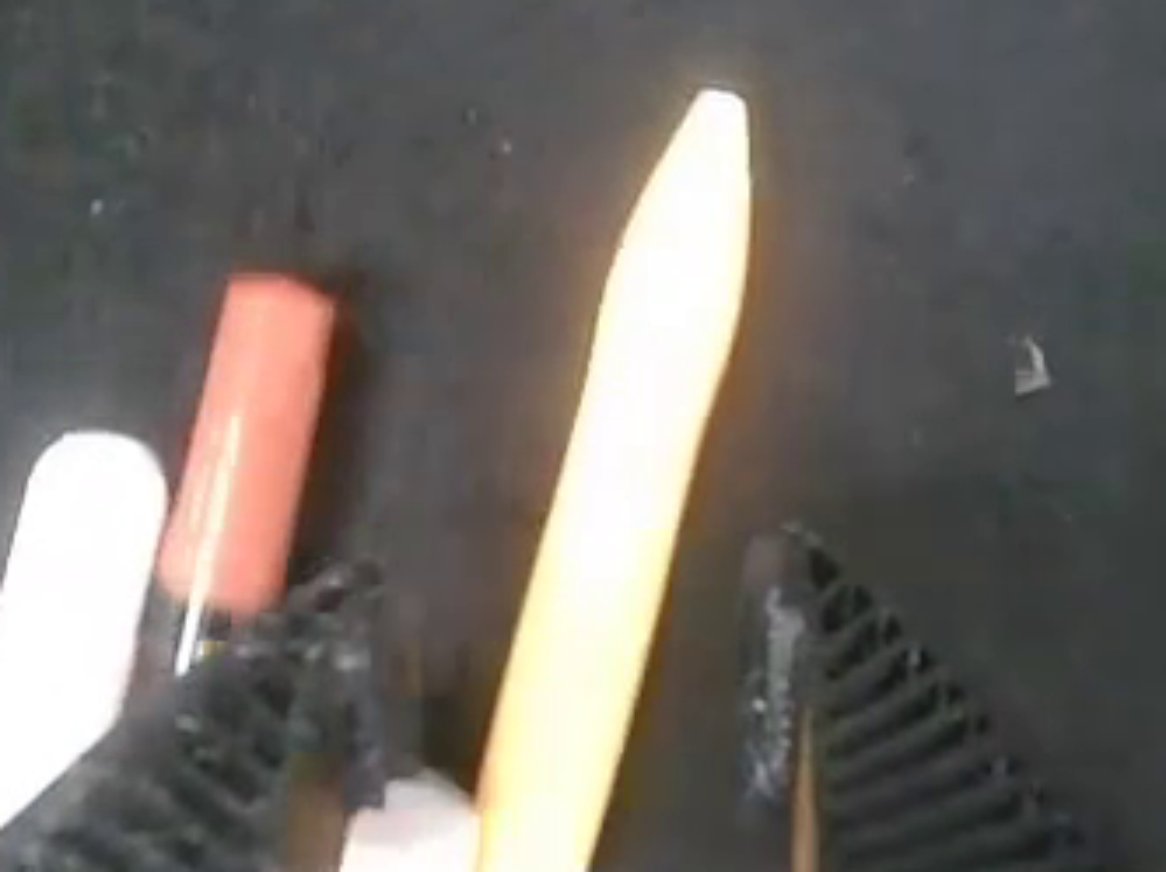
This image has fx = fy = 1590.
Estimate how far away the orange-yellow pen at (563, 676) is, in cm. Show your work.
Real size ≈ 1.1 cm
Opposite edges: (510, 664), (639, 695)
Apparent size = √((639 − 510)² + (695 − 664)²) = 133 px
Depth = focal length × real size / apparent size = 1590 × 1.1 / 133 = 13.2 cm
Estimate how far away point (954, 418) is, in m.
0.14
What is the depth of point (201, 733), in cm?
10.9
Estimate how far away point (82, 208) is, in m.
0.13
